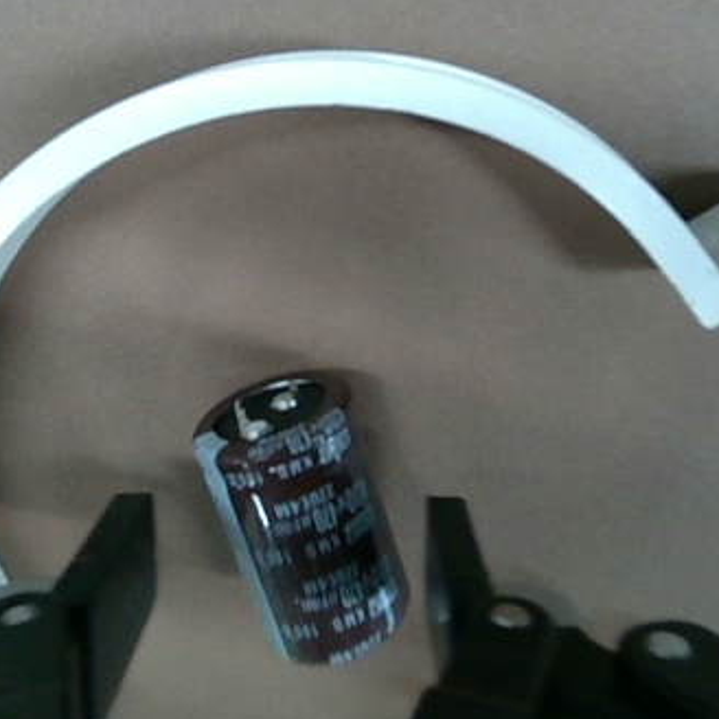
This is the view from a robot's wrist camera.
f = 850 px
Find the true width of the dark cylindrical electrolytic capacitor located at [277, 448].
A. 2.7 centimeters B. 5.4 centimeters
A
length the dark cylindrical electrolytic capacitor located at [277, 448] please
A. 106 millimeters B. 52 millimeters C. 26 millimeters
B
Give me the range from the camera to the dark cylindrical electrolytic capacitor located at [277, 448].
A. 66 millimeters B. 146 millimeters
B
